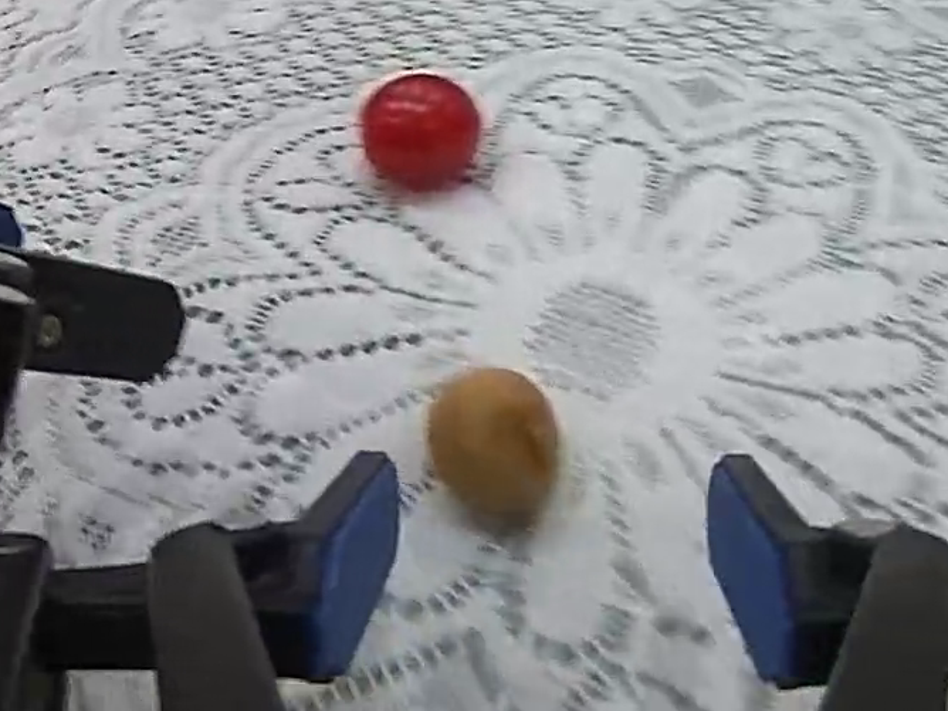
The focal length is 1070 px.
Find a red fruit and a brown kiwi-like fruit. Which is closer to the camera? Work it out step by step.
Red fruit: pixel (417, 124), depth ~ 27.3 cm
Brown kiwi-like fruit: pixel (497, 450), depth ~ 19.2 cm
Compare the depths: 19.2 < 27.3
Closer to the camera: brown kiwi-like fruit
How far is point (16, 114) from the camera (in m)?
0.308
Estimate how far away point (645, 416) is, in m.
0.226
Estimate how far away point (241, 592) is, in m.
0.081
